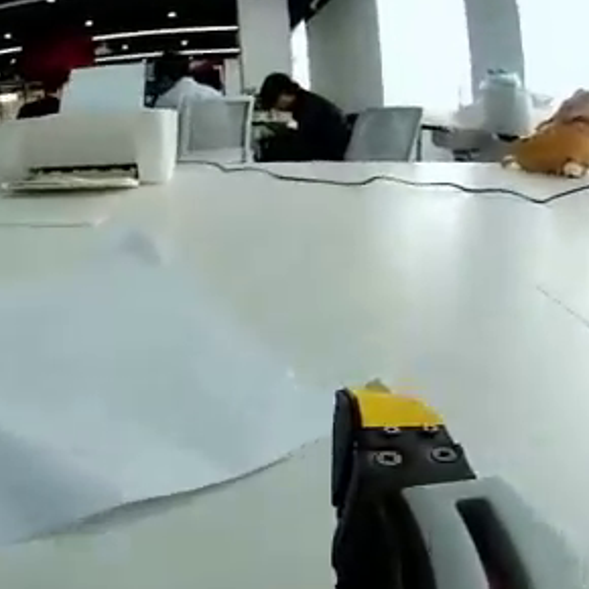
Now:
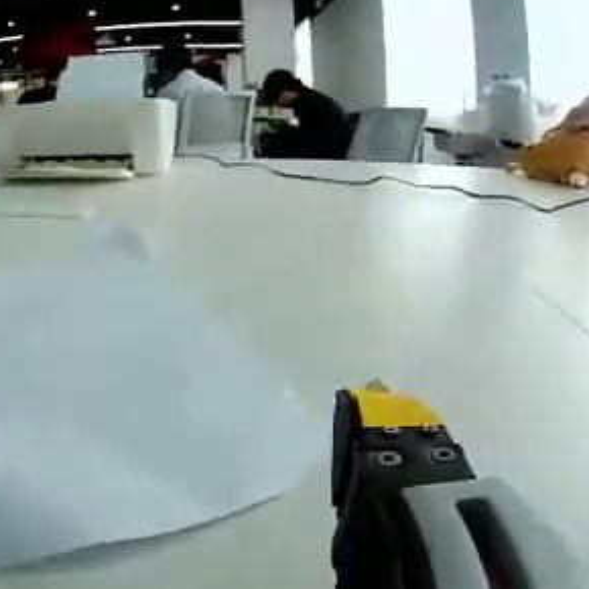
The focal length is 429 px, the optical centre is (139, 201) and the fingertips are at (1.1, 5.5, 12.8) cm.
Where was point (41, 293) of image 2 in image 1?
[60, 297]
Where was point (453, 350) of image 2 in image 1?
[453, 345]
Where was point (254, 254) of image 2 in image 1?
[257, 255]
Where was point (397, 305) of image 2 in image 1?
[396, 302]
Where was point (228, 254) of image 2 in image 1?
[232, 256]
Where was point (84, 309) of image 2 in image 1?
[101, 310]
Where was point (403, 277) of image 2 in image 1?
[402, 273]
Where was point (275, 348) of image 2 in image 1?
[278, 338]
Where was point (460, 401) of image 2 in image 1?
[461, 397]
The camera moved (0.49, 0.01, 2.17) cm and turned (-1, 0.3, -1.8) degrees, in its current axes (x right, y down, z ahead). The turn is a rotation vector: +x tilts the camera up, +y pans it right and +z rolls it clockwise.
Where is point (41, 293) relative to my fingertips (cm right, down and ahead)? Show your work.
Match in image 1: (60, 297)
Lens distortion: too large to triangulate
Depth by eye ~ 30.2 cm
Right of the camera ~ -7.1 cm
Down from the camera ~ 6.7 cm
From the fingertips = (right, down, depth) - fingertips = (-7.1, 6.7, 30.2) - (1.1, 5.5, 12.8) = (-8.2, 1.2, 17.4) cm
Between the fingers? no
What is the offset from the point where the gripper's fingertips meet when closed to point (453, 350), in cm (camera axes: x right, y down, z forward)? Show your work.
Match in image 1: (453, 345)
Lens distortion: too large to triangulate
Depth by eye ~ 18.5 cm
Right of the camera ~ 18.0 cm
Down from the camera ~ 8.5 cm
From the fingertips = (right, down, depth) - fingertips = (18.0, 8.5, 18.5) - (1.1, 5.5, 12.8) = (16.9, 3.0, 5.7) cm
Between the fingers? no
